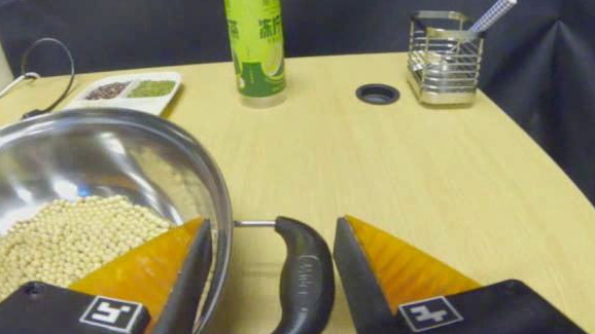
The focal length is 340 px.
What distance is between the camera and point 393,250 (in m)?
0.12

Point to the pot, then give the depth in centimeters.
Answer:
(61,162), 22.9 centimeters

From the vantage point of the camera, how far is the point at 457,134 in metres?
0.32

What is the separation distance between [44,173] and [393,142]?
324 mm

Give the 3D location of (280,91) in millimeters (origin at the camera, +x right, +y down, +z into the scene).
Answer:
(-20, -101, 383)

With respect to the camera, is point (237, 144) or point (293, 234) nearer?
point (293, 234)

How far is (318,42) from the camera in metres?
0.61

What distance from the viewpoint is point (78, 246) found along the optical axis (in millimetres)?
192

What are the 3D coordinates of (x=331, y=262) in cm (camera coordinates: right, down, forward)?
(1.5, 4.6, 13.3)

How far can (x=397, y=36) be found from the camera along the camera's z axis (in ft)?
1.96

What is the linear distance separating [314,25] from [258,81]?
30.5cm

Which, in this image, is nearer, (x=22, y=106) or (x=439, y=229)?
(x=439, y=229)

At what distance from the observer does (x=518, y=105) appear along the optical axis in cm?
72.1

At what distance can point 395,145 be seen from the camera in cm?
31.4

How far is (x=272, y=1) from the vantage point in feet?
0.99

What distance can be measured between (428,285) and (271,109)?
31.7 cm

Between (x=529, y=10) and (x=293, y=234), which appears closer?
(x=293, y=234)

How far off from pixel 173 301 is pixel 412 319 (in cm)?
6.8
